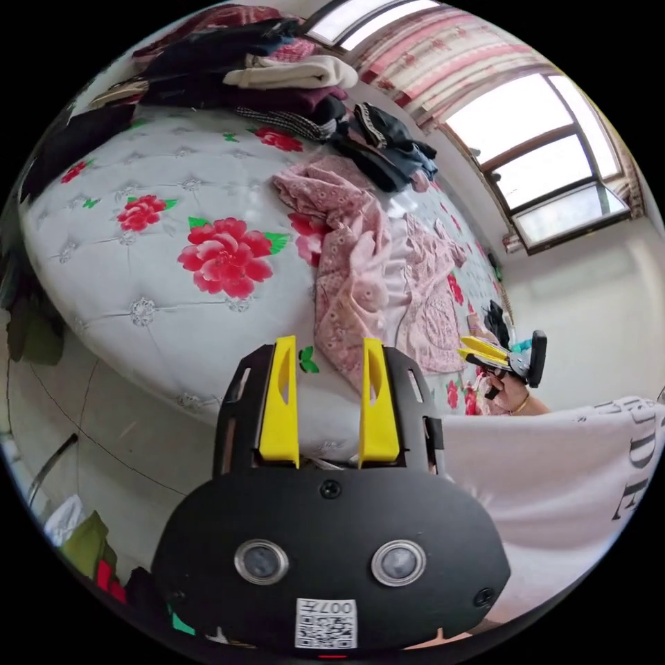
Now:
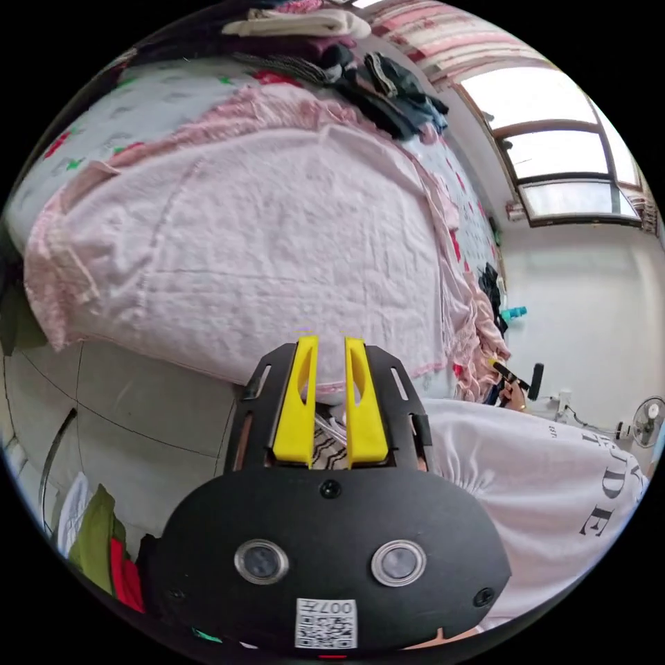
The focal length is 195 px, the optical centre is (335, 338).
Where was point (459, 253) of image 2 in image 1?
[462, 296]
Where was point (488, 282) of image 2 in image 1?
[494, 320]
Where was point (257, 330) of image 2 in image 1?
hidden
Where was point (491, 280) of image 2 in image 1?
[497, 317]
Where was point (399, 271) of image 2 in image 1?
[395, 318]
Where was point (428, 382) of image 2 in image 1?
hidden
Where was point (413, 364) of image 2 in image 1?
hidden
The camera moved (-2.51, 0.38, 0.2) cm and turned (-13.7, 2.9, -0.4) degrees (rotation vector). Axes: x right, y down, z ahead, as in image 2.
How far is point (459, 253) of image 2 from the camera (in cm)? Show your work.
Match in image 1: (462, 296)
Lens distortion: too large to triangulate
Depth by eye ~ 66.1 cm
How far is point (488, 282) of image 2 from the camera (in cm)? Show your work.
Match in image 1: (494, 320)
Lens distortion: too large to triangulate
Depth by eye ~ 86.1 cm
